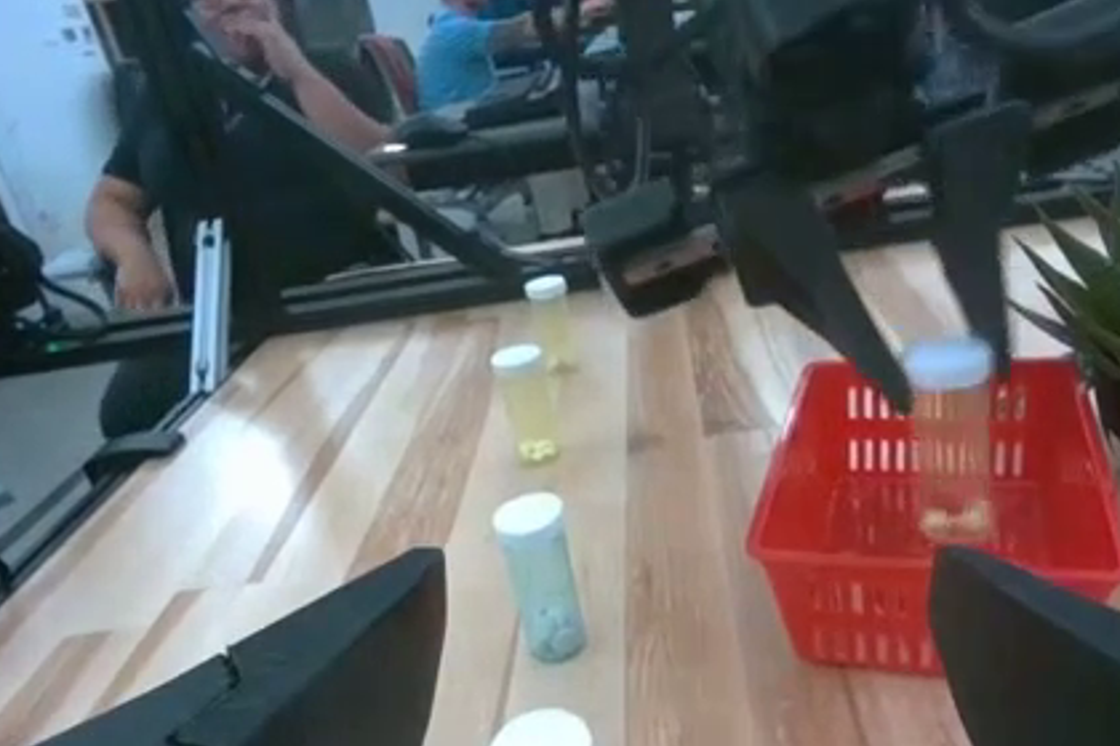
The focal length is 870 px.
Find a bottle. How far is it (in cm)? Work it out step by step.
Position in the image: (956, 440)
Edges: (914, 447), (991, 438)
Apparent span = √((991 − 914)² + (447 − 438)²) = 78 px
Real span ≈ 2.2 cm
Depth = focal length × real span / apparent span = 870 × 2.2 / 78 = 24.5 cm
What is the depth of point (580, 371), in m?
0.588
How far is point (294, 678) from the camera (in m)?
0.070
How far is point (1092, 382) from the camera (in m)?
0.366
